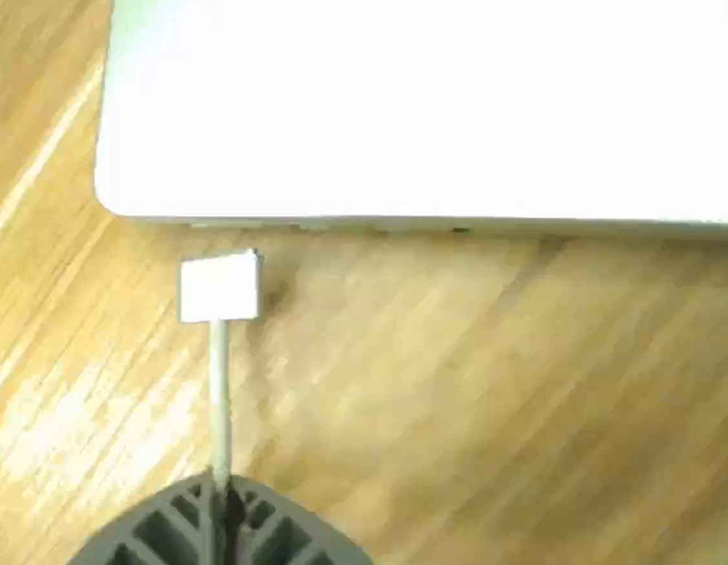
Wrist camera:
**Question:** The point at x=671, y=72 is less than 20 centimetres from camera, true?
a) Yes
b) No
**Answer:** a) Yes

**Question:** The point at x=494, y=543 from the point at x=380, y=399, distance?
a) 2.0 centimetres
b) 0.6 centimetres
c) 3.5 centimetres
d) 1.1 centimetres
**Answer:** c) 3.5 centimetres

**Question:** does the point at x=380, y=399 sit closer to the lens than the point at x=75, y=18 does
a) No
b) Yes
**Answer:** b) Yes

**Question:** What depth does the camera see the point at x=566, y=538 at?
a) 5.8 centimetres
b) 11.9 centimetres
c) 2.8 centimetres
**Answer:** b) 11.9 centimetres

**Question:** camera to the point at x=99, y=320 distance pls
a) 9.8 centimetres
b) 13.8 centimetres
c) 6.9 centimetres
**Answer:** b) 13.8 centimetres

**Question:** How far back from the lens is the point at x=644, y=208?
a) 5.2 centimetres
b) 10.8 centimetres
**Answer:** b) 10.8 centimetres

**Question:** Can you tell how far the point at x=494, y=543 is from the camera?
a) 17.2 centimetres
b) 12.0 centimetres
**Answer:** b) 12.0 centimetres

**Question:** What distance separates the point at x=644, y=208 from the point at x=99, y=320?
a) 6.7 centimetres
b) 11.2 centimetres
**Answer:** b) 11.2 centimetres

